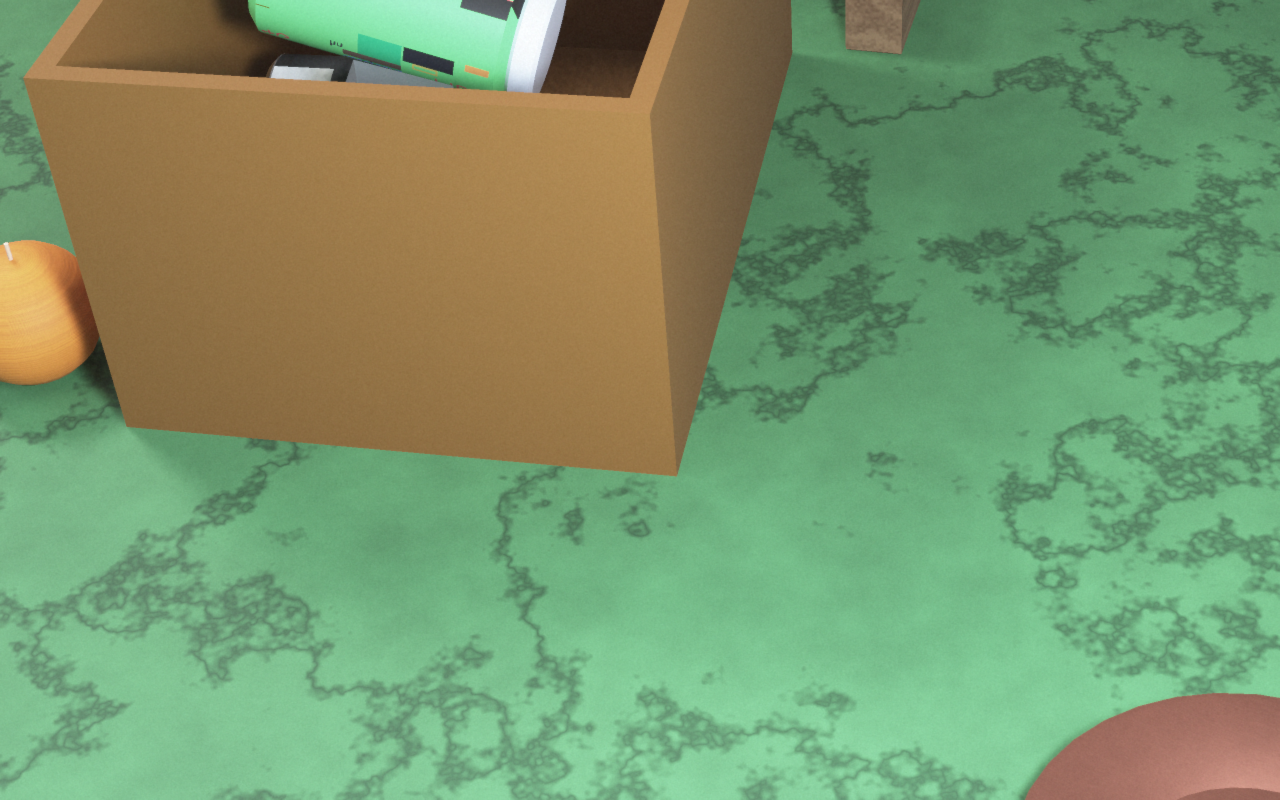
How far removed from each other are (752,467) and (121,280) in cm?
33.2

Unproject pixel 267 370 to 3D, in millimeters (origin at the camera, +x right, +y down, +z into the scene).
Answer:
(-191, -15, 1117)

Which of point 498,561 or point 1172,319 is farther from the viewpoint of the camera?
point 1172,319

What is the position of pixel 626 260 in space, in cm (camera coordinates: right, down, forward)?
(-0.6, -6.5, 102.2)

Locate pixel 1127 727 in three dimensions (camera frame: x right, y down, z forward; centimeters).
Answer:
(21.2, 14.2, 94.9)

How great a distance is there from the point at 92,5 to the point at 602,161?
0.278 meters

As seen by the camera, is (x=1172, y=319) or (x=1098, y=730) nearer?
(x=1098, y=730)

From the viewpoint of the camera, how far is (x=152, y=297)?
3.607ft

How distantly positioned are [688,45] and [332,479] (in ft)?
0.951

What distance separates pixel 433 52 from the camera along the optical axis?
1115 millimetres

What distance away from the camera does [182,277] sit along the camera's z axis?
3.563 feet

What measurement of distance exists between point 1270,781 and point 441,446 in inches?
17.45

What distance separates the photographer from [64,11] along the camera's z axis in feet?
4.926

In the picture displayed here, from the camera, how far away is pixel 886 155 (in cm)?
130.9

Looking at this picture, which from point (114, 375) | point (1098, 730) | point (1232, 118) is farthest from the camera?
point (1232, 118)

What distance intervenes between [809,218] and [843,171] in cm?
5.0

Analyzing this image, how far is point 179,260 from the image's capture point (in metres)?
1.079

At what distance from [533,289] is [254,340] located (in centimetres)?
15.8

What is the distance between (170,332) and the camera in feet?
3.652

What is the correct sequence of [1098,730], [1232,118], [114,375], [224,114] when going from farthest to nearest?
[1232,118] > [114,375] > [224,114] > [1098,730]

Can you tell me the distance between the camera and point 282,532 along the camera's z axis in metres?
1.097

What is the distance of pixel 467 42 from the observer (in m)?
1.108
